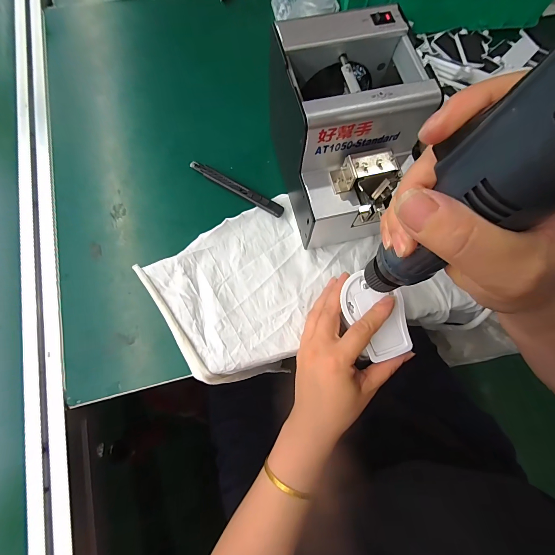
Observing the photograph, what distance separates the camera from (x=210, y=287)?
351mm

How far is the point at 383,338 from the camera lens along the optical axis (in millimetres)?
298

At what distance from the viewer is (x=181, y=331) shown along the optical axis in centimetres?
33.4

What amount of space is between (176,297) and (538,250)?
1.037 feet

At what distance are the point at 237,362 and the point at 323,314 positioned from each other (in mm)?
109

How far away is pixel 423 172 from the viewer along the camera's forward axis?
15.1 cm

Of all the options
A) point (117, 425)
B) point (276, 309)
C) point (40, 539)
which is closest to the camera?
point (276, 309)

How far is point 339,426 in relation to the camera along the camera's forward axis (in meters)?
0.278

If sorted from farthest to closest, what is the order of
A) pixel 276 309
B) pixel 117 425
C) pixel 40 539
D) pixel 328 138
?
pixel 117 425
pixel 40 539
pixel 276 309
pixel 328 138

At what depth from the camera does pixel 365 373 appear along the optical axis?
0.970 feet

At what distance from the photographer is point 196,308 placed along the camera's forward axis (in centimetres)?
34.5

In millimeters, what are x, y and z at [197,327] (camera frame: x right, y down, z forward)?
(-90, 56, 338)

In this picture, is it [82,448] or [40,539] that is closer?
[82,448]

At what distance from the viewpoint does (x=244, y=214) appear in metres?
0.379

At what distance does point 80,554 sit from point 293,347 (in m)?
0.281

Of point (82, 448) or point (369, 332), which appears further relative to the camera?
point (82, 448)

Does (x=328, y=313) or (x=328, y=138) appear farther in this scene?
(x=328, y=313)

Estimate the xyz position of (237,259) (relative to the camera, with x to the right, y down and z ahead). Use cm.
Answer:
(-4.8, -2.1, 36.3)

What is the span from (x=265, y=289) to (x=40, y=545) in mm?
564

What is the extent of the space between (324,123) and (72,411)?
1.221 ft

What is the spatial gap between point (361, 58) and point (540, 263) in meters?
0.284

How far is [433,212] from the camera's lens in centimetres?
12.7

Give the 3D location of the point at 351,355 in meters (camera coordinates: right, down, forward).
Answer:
(0.067, 0.071, 0.274)
